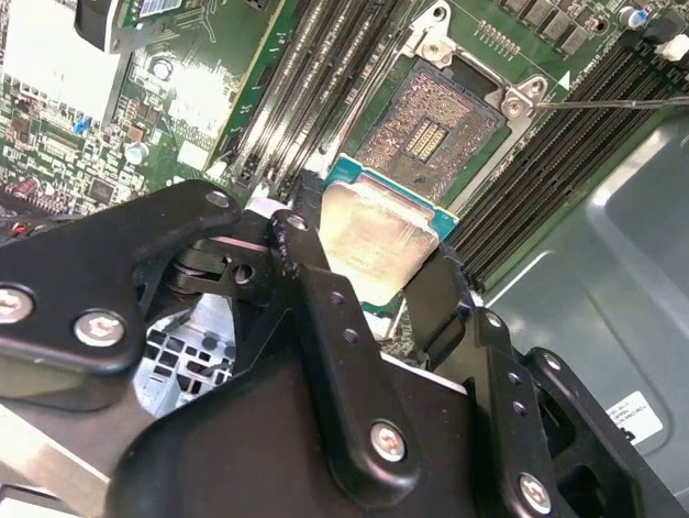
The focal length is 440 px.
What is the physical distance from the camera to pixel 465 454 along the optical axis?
7.6 cm

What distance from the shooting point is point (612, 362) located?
0.583ft

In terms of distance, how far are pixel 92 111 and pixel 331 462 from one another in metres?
0.206

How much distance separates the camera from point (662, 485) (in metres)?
0.088

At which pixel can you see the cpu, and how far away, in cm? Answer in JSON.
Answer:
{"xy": [379, 242], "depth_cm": 14.5}

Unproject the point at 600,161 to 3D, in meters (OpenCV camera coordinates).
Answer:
(0.126, -0.048, 0.213)

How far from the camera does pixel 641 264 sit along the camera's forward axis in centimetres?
18.6

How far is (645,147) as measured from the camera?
21.2cm

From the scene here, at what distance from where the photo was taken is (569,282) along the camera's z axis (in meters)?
0.217

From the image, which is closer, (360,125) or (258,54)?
(258,54)

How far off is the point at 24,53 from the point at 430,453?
0.745 ft

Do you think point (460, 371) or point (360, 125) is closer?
point (460, 371)

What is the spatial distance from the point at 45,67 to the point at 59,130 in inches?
1.29

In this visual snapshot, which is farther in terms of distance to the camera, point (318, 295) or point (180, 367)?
point (180, 367)

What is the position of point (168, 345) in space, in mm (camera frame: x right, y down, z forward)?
(-120, 59, 297)

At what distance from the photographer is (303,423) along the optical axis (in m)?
0.066

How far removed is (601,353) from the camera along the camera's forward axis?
7.24 inches

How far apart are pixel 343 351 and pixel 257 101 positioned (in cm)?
15.5
